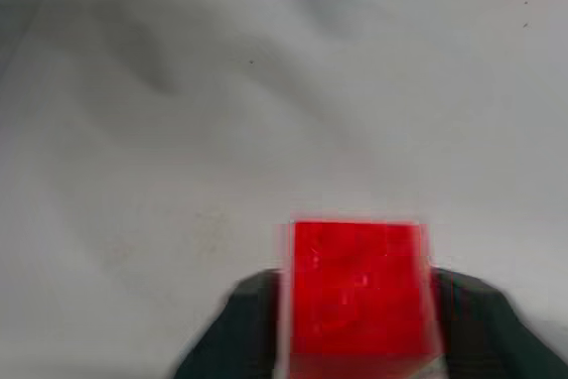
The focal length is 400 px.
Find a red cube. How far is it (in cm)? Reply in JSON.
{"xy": [353, 301], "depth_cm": 9.1}
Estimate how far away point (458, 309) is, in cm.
8.9
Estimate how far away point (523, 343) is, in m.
0.070
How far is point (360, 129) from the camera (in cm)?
14.6
